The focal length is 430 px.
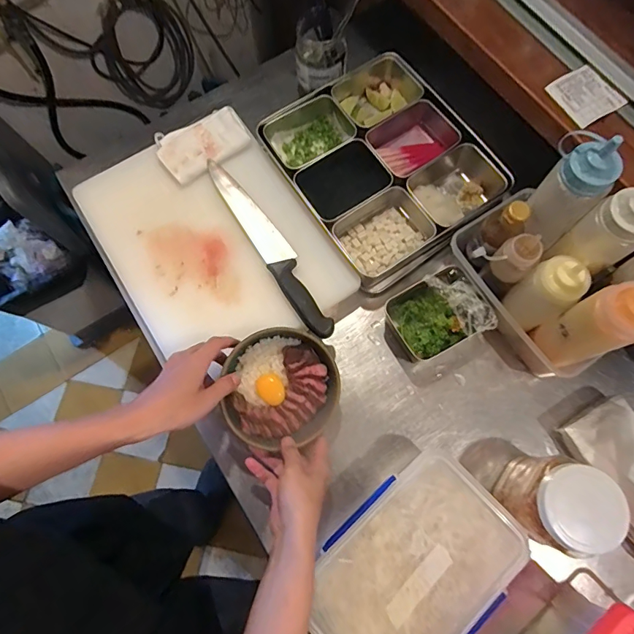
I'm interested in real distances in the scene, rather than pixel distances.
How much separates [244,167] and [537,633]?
2.547 ft

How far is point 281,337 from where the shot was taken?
598mm

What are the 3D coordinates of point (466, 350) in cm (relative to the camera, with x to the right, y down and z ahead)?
(23.4, 5.2, 67.2)

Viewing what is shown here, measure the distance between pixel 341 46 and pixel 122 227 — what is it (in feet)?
1.561

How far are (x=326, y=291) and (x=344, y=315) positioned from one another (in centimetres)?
5.9

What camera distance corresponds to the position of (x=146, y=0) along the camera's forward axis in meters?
1.106

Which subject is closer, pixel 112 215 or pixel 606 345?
pixel 606 345

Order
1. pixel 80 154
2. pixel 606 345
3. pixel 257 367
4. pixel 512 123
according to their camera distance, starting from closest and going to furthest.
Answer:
pixel 606 345
pixel 257 367
pixel 512 123
pixel 80 154

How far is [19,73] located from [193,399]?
43.76 inches

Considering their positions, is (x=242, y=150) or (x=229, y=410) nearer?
(x=229, y=410)

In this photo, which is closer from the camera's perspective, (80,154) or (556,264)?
(556,264)

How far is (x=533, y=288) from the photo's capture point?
0.568m

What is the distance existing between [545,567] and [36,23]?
148.5 cm

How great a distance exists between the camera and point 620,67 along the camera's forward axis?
595 mm

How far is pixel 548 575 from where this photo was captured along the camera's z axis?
0.590 metres

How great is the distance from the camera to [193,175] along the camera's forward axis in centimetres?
70.5

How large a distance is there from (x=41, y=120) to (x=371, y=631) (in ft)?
4.621

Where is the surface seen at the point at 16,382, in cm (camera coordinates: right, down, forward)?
(-114.9, 25.0, 164.3)

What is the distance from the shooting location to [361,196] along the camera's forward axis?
0.671 meters

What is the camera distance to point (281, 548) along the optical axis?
0.459m

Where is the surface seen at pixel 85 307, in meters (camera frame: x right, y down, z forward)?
(-0.803, -0.032, 1.488)

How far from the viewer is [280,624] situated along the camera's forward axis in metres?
0.409

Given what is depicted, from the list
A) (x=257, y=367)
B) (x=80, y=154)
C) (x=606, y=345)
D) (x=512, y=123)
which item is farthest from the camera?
(x=80, y=154)
